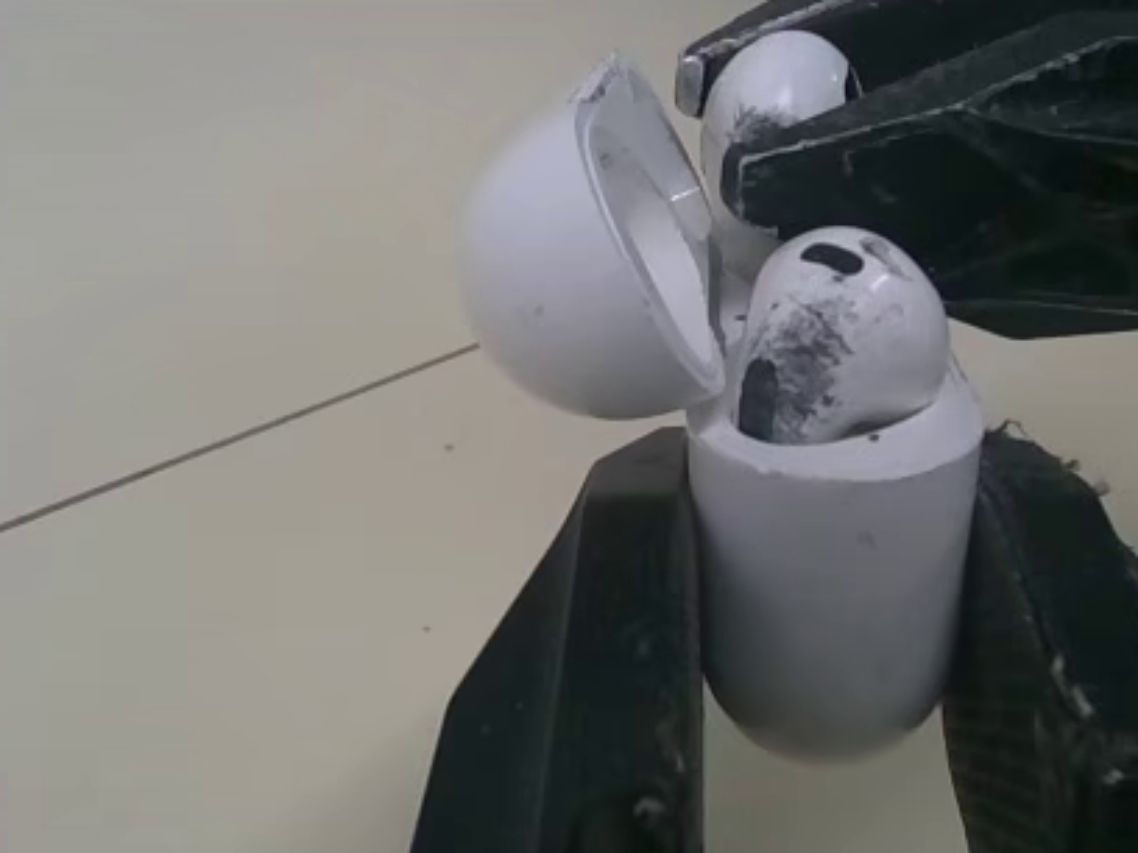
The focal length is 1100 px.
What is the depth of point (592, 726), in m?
0.060
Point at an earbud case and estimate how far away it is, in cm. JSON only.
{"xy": [829, 609], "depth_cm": 7.2}
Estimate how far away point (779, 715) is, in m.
0.076
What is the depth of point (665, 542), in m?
0.070
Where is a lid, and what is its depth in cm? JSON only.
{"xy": [578, 246], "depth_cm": 6.7}
